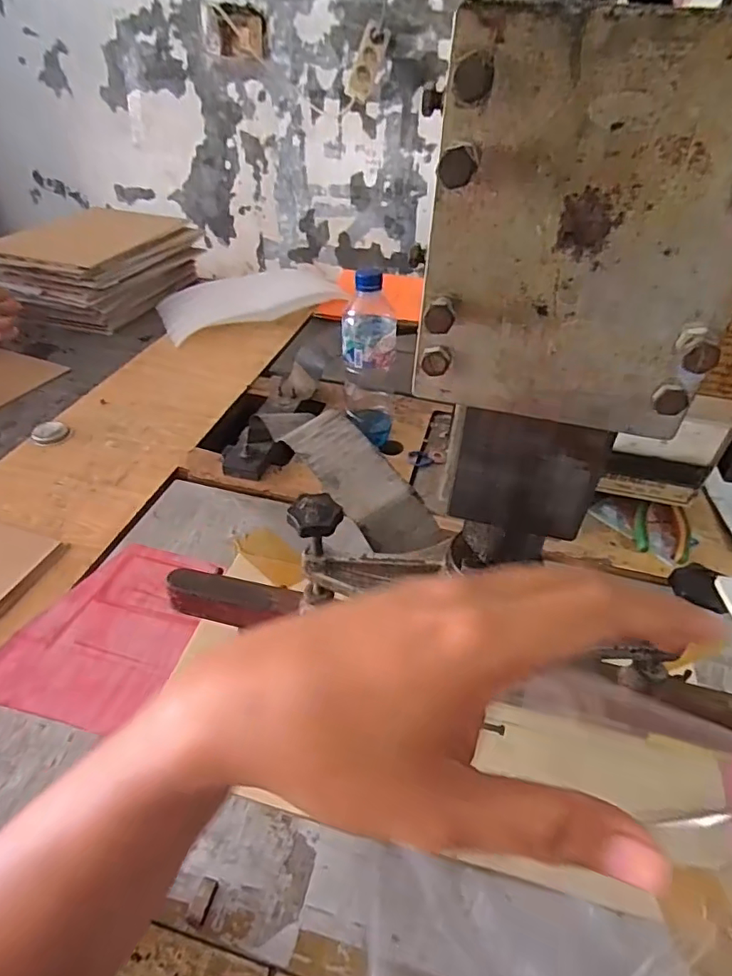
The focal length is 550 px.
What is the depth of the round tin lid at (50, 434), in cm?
72.7
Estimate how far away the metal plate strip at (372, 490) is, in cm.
47.7
